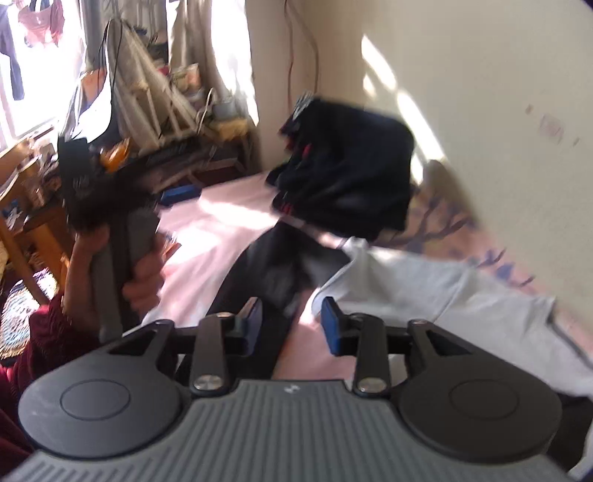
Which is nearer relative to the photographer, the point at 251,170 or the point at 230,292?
the point at 230,292

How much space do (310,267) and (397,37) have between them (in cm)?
42.2

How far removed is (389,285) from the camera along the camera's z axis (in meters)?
0.307

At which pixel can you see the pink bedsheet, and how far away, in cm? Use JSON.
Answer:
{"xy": [222, 207], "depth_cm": 47.1}

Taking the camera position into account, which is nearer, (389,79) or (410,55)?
(410,55)

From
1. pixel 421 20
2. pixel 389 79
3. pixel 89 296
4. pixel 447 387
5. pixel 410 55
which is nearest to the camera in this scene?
pixel 447 387

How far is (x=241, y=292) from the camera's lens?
0.303 m

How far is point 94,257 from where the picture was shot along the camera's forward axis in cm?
16.6

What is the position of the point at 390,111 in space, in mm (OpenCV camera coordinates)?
(182, -253, 474)

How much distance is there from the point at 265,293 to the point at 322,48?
57.2 cm

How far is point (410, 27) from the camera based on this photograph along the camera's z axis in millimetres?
329

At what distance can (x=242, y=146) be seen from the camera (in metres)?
0.678

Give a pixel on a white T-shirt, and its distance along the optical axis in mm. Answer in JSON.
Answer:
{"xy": [426, 293], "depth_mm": 297}

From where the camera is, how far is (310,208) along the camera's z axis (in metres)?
0.388

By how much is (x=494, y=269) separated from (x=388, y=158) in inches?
8.48

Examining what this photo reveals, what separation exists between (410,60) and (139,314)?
52.5cm

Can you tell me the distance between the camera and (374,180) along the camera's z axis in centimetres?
33.9

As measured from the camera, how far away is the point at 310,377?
23.6 centimetres

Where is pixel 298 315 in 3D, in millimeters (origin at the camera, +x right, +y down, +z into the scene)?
(2, 79, 288)
